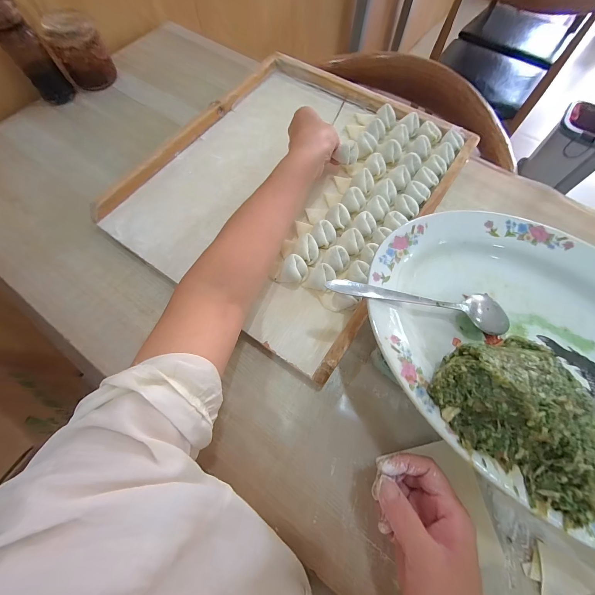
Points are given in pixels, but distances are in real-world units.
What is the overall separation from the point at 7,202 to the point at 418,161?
614mm

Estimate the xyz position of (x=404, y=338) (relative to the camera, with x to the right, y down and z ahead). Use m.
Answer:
(0.095, 0.036, 0.241)

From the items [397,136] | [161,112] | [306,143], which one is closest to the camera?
[306,143]

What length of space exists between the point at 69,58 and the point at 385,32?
1.691m

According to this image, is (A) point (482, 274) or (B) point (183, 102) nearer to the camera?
(A) point (482, 274)

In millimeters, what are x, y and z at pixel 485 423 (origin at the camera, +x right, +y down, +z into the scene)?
(141, 95, 205)

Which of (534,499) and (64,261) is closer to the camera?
(534,499)

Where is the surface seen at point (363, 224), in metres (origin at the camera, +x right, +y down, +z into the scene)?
(0.086, -0.095, 0.354)

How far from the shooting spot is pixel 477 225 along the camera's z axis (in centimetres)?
28.5

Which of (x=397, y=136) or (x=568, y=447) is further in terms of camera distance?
(x=397, y=136)

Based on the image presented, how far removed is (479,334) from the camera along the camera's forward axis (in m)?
0.260

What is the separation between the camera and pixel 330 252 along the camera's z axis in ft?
1.095

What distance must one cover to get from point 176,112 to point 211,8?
1.413ft

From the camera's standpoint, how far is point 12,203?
1.344ft

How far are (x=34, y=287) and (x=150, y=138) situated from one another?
33.0cm

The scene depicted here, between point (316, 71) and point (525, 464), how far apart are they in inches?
24.31

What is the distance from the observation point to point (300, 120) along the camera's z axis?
351 mm

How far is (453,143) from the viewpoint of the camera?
0.412 m

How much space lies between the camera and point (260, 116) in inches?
18.46

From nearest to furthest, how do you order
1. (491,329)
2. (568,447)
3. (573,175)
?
1. (568,447)
2. (491,329)
3. (573,175)

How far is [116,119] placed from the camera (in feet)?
1.651

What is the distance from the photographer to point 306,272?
0.338 metres

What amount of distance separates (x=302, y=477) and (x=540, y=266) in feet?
1.074
